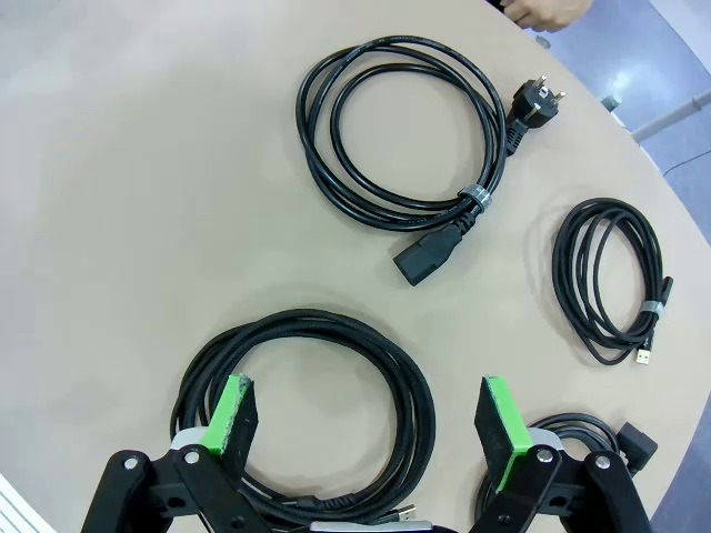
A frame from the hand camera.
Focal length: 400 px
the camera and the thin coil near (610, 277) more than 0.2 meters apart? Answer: yep
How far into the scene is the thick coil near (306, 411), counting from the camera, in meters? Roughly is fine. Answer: It's 0.24 meters away.
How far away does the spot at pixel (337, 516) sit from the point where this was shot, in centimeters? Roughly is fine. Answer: Looks like 22 centimeters.
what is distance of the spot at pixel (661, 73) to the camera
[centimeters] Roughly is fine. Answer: Its depth is about 159 centimeters.
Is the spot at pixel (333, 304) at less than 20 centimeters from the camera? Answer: nope
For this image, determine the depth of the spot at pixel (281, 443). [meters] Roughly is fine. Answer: Roughly 0.24 meters from the viewpoint.
